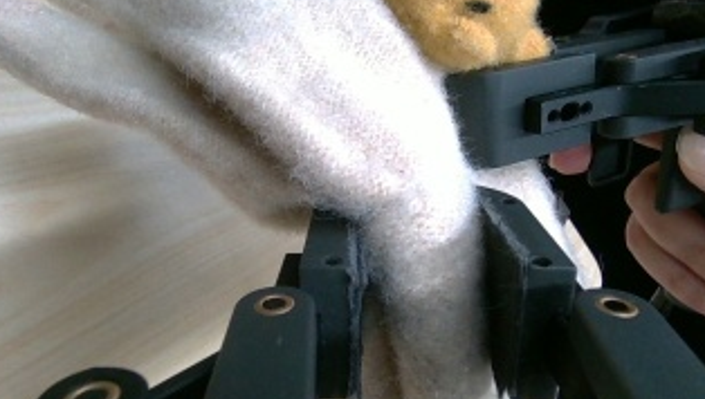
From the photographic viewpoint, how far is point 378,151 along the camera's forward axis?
0.09 m

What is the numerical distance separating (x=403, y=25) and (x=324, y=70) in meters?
0.03

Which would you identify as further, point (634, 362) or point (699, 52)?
point (699, 52)

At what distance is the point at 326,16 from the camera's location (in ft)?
0.28

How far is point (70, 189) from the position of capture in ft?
0.65

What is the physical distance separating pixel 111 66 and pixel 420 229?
61 mm

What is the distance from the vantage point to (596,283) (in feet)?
1.55

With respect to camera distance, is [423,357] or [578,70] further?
[578,70]

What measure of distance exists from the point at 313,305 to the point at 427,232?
2.8 cm

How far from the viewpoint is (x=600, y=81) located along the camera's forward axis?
0.398 ft

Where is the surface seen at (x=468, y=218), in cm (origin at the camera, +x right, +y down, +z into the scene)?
(2.1, 0.3, 8.9)

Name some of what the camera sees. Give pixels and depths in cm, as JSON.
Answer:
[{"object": "cream wool", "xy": [268, 86], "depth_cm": 8.2}]

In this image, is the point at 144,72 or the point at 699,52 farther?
the point at 699,52

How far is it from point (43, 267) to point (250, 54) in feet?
0.48

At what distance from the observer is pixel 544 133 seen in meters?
0.12

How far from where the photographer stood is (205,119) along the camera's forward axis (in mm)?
88

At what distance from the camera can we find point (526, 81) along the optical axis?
0.11 m

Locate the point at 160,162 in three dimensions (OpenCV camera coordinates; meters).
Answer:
(-0.089, -0.017, 0.230)
